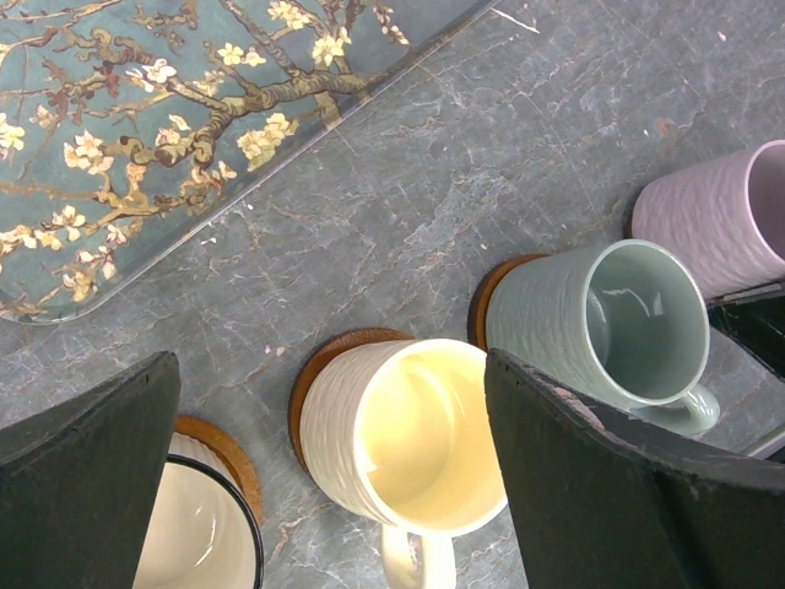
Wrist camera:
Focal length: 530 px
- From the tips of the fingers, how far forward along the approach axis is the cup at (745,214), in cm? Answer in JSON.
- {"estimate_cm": 16.2}
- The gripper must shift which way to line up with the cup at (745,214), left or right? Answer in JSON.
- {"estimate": "right"}
